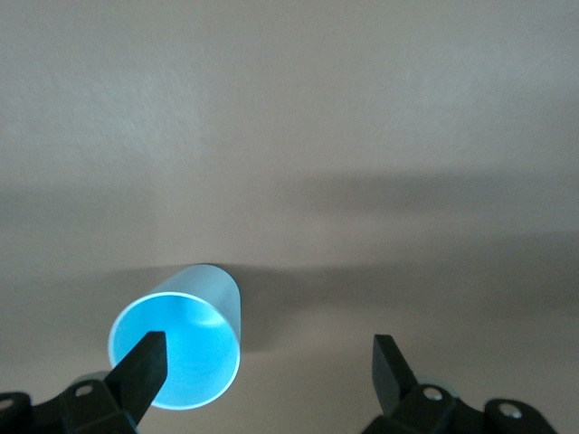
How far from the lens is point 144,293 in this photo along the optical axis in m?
0.281

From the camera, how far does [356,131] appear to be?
0.267 m

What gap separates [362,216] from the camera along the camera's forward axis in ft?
0.919

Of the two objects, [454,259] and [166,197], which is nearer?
[166,197]

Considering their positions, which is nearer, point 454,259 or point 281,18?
point 281,18

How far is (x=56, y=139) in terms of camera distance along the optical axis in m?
0.253

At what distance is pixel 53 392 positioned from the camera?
0.293 metres

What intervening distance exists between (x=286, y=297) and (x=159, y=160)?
146 millimetres

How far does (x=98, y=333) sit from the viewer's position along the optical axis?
0.285 meters

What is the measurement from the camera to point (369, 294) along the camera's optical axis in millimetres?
294

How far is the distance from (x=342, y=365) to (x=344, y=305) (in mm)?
57

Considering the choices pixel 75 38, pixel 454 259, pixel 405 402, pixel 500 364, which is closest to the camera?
pixel 405 402

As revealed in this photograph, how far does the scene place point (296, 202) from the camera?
0.900ft

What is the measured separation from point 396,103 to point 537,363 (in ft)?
0.885

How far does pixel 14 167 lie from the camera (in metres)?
0.255

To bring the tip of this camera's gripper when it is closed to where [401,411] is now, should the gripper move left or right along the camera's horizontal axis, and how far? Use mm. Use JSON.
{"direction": "right", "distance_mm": 41}

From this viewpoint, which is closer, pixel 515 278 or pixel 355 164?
pixel 355 164

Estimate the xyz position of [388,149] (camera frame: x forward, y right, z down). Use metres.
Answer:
(0.271, 0.074, -0.055)

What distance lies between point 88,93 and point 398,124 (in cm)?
22.9

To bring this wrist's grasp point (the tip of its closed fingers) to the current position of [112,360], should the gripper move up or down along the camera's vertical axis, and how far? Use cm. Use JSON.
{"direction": "down", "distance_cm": 1.9}

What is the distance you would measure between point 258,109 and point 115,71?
0.104 metres

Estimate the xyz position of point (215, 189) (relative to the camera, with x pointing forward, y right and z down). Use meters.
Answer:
(0.268, -0.058, -0.024)

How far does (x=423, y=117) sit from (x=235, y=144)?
0.145 meters

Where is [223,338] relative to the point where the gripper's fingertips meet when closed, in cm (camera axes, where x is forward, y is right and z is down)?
(10.4, -4.3, 2.8)

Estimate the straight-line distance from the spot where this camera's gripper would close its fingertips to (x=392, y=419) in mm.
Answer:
83

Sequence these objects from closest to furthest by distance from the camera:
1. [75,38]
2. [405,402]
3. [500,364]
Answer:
[405,402], [75,38], [500,364]

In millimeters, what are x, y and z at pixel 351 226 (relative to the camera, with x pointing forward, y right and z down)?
(281, 47, 4)
